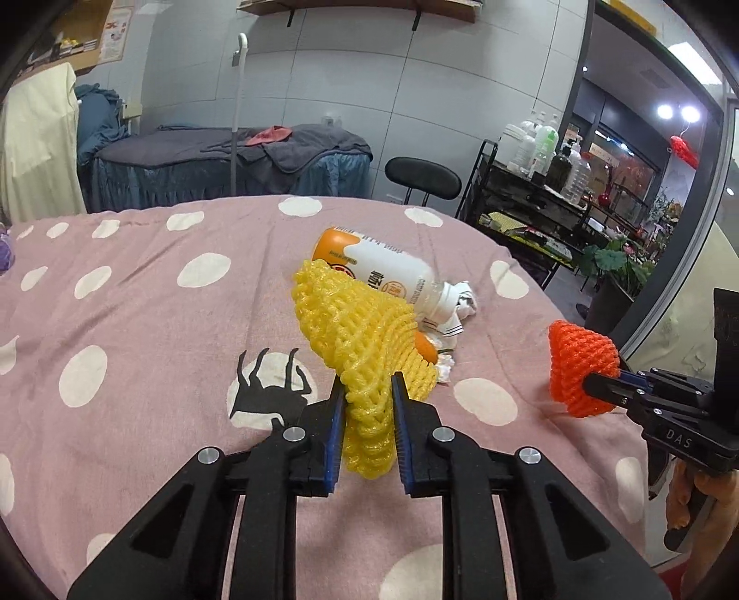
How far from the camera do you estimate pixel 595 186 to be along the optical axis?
9.284ft

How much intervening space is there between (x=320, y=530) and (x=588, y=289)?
3.693m

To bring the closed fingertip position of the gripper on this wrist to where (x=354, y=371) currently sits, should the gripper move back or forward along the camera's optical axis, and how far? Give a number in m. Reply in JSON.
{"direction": "back", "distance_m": 0.022}

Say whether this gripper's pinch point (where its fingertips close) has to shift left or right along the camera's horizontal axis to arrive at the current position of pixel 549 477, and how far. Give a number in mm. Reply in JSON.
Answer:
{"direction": "right", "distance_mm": 47}

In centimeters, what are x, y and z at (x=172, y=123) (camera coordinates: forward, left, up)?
(139.8, 151.0, 141.3)

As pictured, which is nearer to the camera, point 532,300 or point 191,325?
point 191,325

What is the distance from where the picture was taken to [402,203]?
4.273 feet

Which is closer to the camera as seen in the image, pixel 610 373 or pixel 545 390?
pixel 610 373

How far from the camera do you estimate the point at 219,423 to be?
0.526ft

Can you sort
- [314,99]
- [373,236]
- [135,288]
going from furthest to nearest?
[314,99], [373,236], [135,288]

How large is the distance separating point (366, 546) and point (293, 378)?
0.127 metres

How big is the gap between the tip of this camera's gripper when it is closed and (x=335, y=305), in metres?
0.040

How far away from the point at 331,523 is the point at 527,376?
9.63 inches

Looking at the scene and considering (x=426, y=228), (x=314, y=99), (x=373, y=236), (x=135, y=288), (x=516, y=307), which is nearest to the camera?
(x=135, y=288)

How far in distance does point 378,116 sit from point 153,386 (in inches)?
52.80

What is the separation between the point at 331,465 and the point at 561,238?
3.017 ft

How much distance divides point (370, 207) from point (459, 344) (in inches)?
10.53

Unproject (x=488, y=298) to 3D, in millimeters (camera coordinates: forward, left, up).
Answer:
(334, -147, 14)

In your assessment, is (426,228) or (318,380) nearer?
(318,380)

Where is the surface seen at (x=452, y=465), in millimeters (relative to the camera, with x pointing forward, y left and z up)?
(64, -21, -41)

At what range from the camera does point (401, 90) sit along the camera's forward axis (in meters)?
0.985

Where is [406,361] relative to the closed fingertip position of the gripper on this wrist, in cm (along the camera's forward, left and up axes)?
(1.8, -1.9, 0.7)

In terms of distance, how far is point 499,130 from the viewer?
0.950 meters

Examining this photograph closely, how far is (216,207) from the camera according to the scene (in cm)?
40.9

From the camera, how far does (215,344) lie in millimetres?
214

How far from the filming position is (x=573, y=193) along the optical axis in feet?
2.144

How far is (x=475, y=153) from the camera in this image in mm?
1050
